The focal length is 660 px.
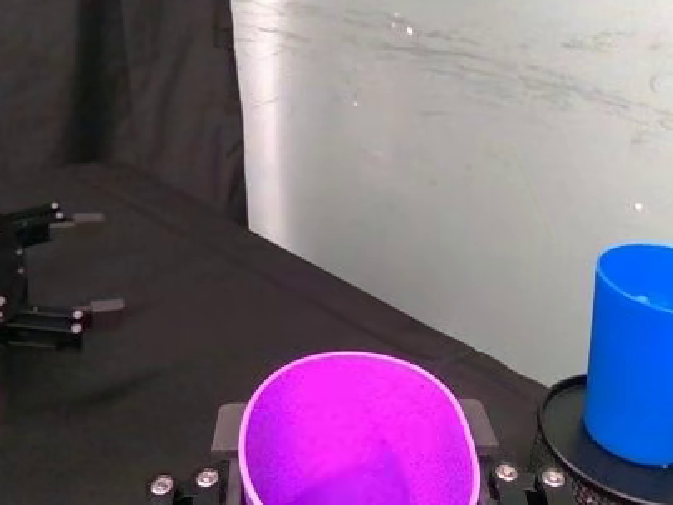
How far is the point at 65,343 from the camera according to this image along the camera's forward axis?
36.8 centimetres

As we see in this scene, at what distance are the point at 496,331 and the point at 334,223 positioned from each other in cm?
30.5

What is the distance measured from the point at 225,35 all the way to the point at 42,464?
0.699 m

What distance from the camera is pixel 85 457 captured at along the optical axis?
403 mm

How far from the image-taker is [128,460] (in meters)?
0.402

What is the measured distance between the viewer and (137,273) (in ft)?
1.991

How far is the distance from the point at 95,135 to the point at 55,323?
1.933 ft

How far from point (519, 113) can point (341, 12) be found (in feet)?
0.977

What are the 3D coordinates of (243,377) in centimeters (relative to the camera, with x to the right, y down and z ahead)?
(-6.8, 9.1, 48.2)

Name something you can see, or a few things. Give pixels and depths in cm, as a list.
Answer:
- blue cup [667,349]: 25.9 cm

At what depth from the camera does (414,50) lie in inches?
32.69

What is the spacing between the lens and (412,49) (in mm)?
829

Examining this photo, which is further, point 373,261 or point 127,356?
point 373,261

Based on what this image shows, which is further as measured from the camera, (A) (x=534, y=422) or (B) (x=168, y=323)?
(B) (x=168, y=323)

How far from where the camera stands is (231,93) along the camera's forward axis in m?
0.971

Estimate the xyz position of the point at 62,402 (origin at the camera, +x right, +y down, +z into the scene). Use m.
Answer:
(-0.188, 0.103, 0.445)

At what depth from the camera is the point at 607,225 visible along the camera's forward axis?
730 mm

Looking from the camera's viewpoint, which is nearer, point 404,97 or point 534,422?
point 534,422
